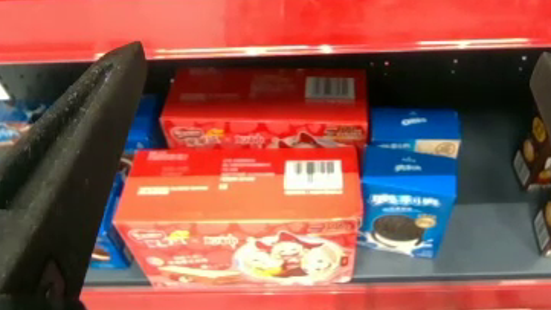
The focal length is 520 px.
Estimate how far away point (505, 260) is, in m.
0.590
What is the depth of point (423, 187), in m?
0.506
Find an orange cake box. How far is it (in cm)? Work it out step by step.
Pixel: (240, 216)
Endpoints: (115, 218), (360, 216)
Span in pixels = sqrt((360 - 115)^2 + (218 - 216)^2) = 245 px
Physical span ≈ 22.2 cm
Distance from the camera = focal length * physical span / span in pixels = 520 * 22.2 / 245 = 47.1 cm
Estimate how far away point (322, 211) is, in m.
0.470
